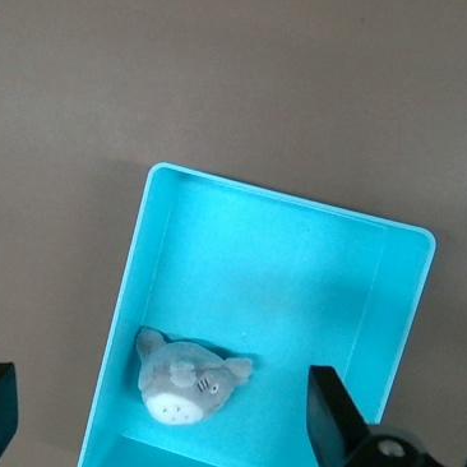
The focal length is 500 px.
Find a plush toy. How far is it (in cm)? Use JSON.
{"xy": [184, 380], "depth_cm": 45.9}
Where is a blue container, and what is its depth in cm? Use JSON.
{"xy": [292, 283], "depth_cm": 51.2}
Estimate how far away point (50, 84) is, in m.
0.528
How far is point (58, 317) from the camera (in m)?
0.547
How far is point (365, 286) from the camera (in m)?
0.503
